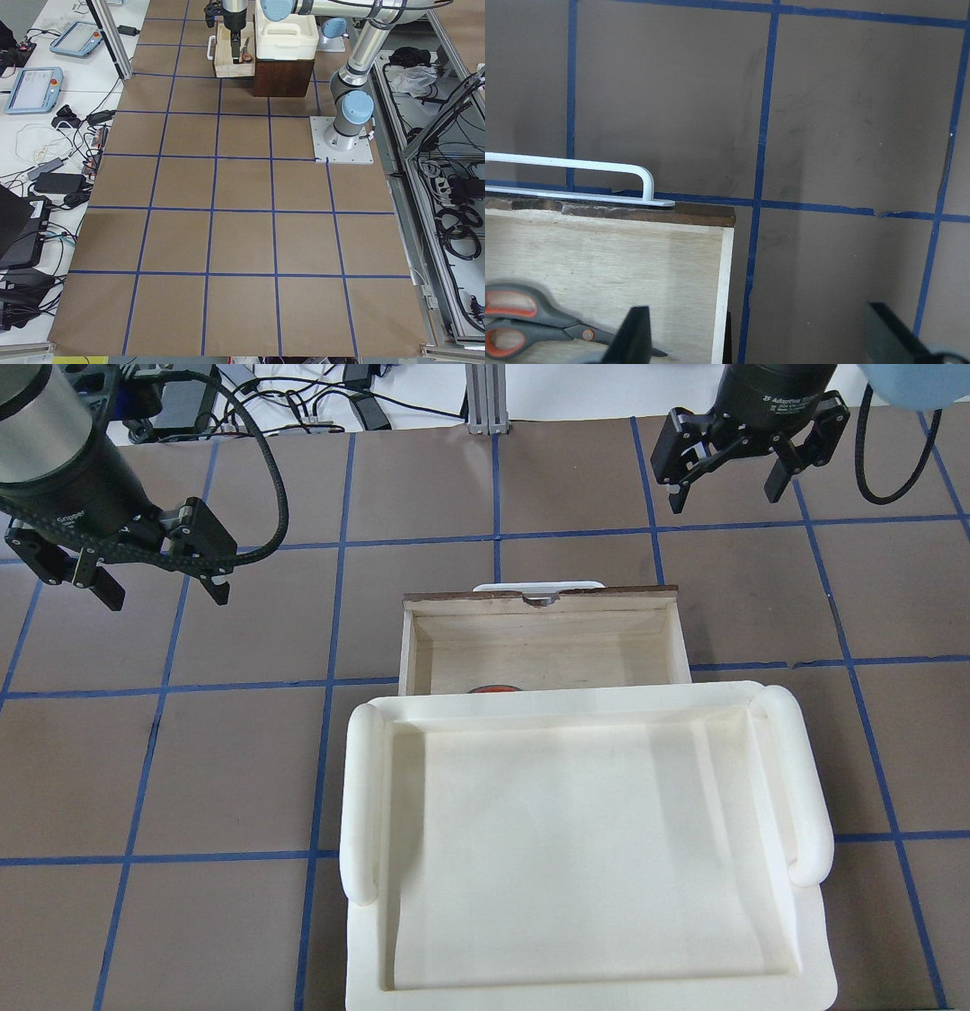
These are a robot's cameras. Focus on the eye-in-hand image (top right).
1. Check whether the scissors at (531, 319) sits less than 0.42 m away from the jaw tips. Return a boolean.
true
